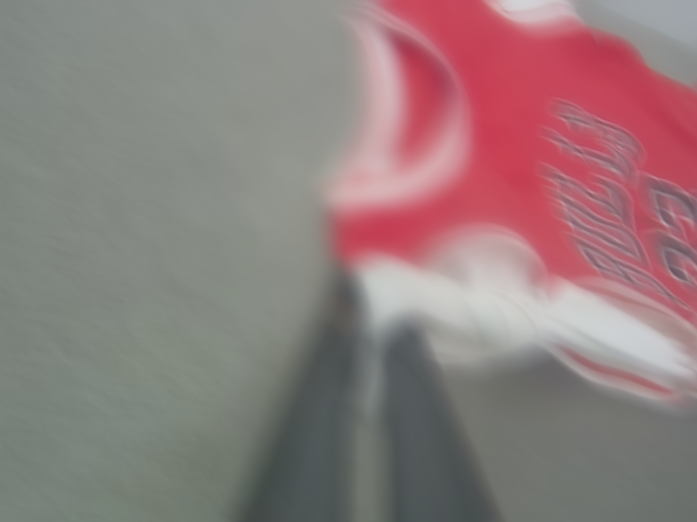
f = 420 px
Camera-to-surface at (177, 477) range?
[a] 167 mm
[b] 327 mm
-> [a] 167 mm
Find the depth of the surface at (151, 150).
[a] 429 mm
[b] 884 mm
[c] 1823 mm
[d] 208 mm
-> [d] 208 mm
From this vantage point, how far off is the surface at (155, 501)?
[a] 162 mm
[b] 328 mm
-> [a] 162 mm
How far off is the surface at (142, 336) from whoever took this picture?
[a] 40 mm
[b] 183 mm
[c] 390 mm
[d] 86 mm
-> [b] 183 mm
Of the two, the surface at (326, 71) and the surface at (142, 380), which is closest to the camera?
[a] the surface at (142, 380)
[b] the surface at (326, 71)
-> [a] the surface at (142, 380)
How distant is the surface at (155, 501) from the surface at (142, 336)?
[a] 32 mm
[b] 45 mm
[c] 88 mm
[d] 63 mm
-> [d] 63 mm
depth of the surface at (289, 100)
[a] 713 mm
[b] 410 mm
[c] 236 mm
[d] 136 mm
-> [c] 236 mm
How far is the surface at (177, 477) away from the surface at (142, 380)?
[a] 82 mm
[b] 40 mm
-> [b] 40 mm
